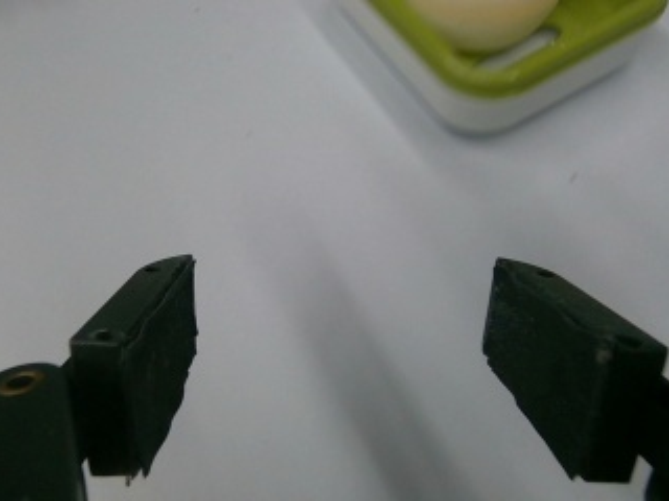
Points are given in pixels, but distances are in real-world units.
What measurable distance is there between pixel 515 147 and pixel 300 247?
0.096 m

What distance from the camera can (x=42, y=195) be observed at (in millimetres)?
210

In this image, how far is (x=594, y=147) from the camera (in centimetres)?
18.5

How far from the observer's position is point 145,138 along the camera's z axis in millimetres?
216

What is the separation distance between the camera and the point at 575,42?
0.166 m

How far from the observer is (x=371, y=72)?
0.213 meters

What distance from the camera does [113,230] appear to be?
0.197 meters

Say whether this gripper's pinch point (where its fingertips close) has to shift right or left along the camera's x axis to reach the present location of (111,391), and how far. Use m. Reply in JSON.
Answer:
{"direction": "left", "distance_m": 0.031}

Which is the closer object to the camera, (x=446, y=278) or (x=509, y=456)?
(x=509, y=456)

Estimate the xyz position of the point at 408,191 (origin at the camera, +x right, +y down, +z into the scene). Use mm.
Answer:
(30, -24, 187)

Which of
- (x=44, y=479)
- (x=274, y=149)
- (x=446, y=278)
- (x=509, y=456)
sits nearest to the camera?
(x=44, y=479)

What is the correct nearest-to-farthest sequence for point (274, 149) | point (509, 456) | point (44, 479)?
point (44, 479), point (509, 456), point (274, 149)

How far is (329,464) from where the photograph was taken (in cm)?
15.2

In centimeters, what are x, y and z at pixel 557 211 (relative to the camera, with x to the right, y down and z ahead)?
(8.3, -1.4, 17.7)

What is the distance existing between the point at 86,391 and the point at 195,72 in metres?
0.203

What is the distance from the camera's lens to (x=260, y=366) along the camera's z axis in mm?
167

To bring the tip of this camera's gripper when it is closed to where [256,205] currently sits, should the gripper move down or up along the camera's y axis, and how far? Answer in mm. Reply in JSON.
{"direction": "up", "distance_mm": 26}

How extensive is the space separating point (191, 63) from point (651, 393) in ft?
0.766

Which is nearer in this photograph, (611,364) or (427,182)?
(611,364)

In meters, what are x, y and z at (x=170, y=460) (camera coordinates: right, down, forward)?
(-0.059, 0.075, 0.157)

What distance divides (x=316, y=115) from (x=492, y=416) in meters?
0.141

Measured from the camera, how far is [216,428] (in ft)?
0.525

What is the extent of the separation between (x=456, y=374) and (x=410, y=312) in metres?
0.026

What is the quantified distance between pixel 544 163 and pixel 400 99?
0.066 metres

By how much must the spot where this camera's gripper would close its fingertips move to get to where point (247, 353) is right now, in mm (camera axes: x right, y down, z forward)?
(-32, 33, 56)

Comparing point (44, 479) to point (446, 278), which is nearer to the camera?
point (44, 479)

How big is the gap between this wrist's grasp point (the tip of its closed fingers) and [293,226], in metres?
0.078
